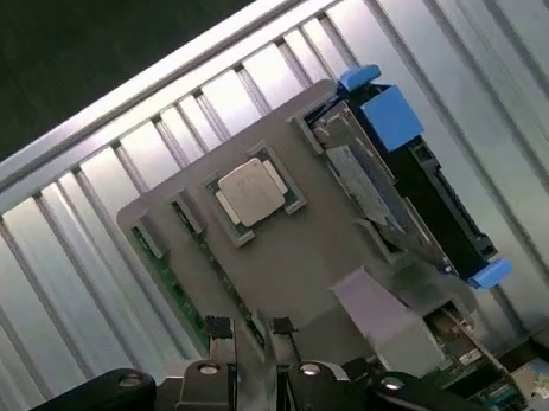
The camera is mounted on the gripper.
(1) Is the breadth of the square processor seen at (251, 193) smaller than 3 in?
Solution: yes
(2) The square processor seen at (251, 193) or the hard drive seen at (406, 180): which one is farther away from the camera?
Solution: the square processor
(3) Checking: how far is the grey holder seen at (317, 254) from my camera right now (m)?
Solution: 0.368 m
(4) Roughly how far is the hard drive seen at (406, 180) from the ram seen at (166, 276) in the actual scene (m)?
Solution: 0.205 m
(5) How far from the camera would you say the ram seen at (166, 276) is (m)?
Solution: 0.357 m
